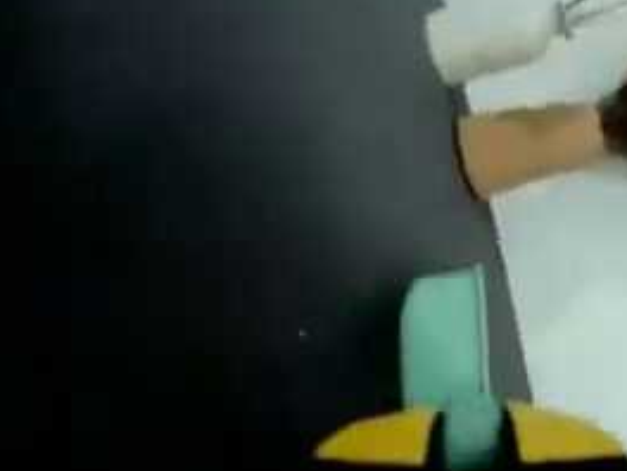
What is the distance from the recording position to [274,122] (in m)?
0.168

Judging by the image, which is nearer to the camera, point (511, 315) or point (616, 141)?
point (616, 141)

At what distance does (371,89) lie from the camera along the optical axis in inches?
10.40

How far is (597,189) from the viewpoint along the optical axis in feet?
1.758

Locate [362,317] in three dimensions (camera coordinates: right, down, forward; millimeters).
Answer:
(19, 33, 200)

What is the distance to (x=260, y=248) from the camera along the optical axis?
0.148 meters

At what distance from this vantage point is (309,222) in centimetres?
17.8

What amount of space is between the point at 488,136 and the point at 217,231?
0.381m

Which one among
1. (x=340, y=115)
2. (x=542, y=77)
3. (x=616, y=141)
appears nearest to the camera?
(x=340, y=115)

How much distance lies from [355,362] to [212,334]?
0.079 meters

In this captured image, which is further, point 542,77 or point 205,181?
point 542,77

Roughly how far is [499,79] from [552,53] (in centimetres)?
7.7

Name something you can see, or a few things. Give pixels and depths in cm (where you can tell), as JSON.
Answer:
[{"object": "mint-green handle", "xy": [447, 367]}, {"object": "black bench", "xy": [96, 141], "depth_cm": 9.8}, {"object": "white vase", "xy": [492, 41], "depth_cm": 41.5}]

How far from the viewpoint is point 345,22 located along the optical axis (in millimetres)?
246

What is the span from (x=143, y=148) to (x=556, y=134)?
41.5 cm

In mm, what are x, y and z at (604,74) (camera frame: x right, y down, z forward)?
(351, -197, 514)

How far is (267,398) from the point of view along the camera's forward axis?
0.134 m

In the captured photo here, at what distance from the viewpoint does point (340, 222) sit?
0.201 metres
